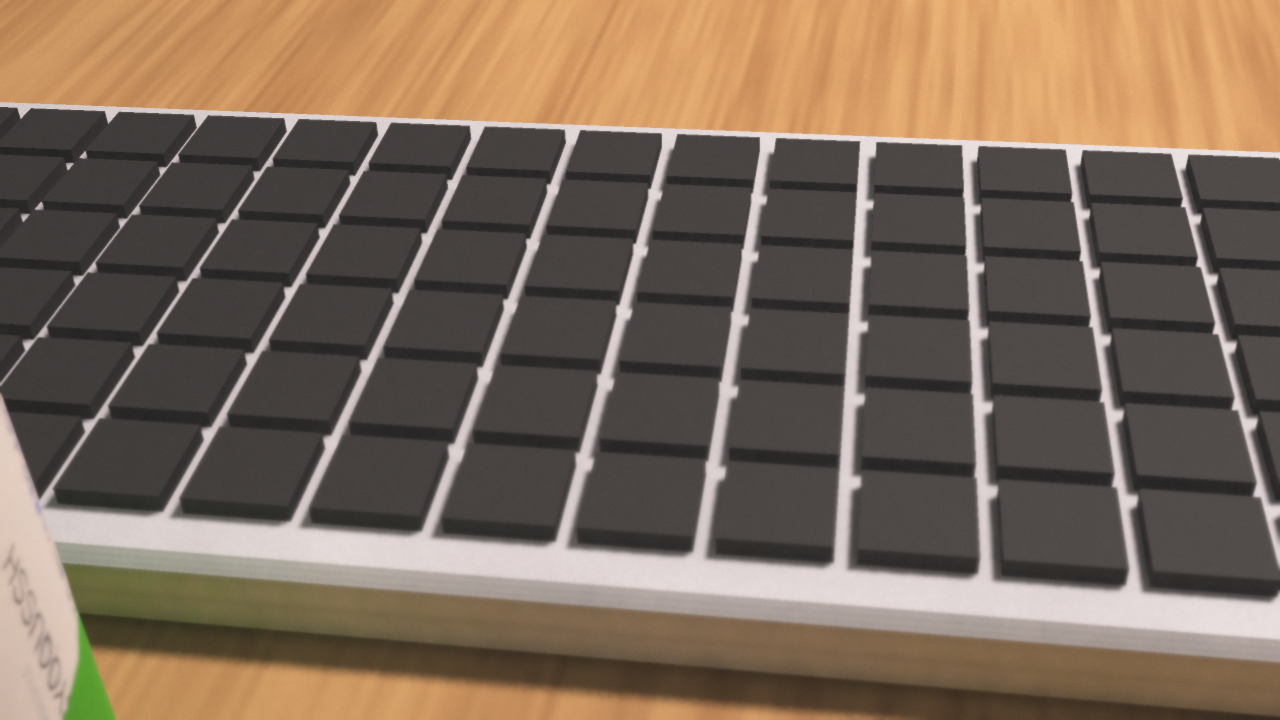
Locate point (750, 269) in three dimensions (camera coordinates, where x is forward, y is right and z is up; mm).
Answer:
(265, 19, 16)

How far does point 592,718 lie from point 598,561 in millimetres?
21

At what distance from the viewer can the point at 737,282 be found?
26.0 centimetres

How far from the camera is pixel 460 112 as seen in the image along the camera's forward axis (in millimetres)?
344

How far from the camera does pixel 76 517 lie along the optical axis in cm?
22.0

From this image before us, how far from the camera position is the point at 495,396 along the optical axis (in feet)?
0.768

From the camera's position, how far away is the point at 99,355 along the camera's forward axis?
0.807ft

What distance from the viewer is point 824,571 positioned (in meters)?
0.206

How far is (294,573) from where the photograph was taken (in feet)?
0.693

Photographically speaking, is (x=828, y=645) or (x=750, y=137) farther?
(x=750, y=137)

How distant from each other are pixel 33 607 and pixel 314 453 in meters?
0.077

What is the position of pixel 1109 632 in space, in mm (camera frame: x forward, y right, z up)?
(197, 60, -35)

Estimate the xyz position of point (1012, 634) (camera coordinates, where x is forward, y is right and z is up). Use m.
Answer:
(0.198, 0.048, -0.035)

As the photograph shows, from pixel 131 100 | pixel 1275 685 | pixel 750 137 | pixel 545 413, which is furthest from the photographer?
pixel 131 100

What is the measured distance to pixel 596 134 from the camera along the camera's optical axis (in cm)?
29.9

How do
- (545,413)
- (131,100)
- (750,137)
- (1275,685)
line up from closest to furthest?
(1275,685) < (545,413) < (750,137) < (131,100)

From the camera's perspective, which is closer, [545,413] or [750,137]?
[545,413]

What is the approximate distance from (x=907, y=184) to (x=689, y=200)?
0.040 meters

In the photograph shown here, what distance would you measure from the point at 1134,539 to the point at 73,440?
154mm

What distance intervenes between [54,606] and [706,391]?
0.345 feet

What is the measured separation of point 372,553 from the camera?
212 mm

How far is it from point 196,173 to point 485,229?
0.196 ft

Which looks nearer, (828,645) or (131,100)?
(828,645)
